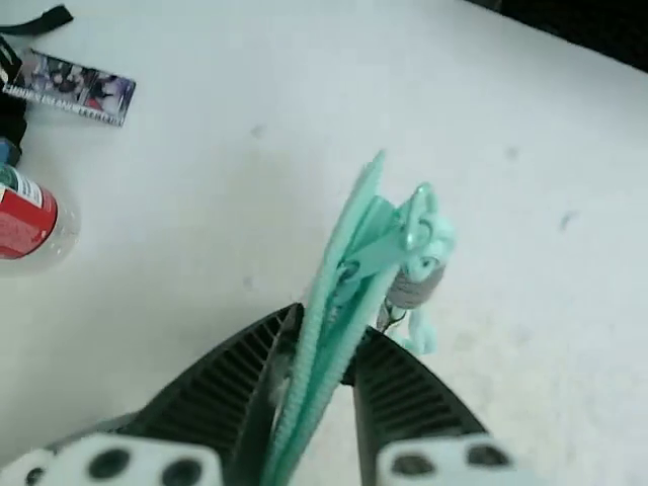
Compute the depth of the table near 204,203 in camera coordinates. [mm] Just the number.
394
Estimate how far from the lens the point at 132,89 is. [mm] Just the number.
437
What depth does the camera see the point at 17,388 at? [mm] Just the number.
361
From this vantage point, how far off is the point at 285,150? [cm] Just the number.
40.1
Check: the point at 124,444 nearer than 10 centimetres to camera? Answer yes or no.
yes
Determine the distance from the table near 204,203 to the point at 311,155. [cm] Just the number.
10.2
